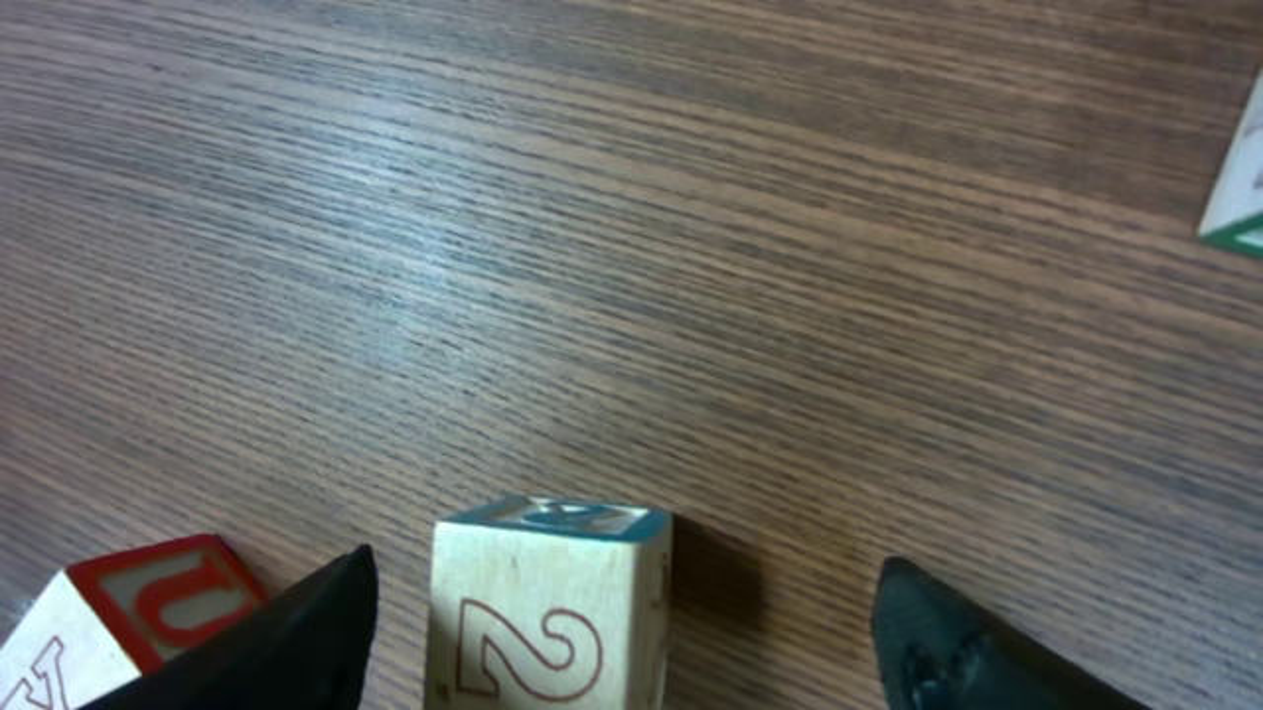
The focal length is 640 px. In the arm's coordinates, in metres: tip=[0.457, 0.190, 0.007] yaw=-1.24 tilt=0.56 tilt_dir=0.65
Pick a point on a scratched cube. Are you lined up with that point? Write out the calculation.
Scratched cube: pixel (549, 568)
Where the gripper would land: (624, 588)
Gap right in the picture ≈ -0.007 m
Gap up in the picture ≈ 0.005 m
Picture right, in the arm's axes = (cos(yaw), sin(yaw)) = (cos(-1.24), sin(-1.24)) = (0.325, -0.946)
Picture up, in the arm's axes = (-sin(yaw), cos(yaw)) = (0.946, 0.325)
Move = gap right × picture right + gap up × picture up = -0.007 × (0.325, -0.946) + 0.005 × (0.946, 0.325) = (0.002, 0.008) m
Target = tip + move = (0.457, 0.190) + (0.002, 0.008) = (0.459, 0.198) m
Length of the move = √(0.002² + 0.008²) = 0.008 m
Lined up (within 0.02 m)? 0.008 < 0.02, so yes
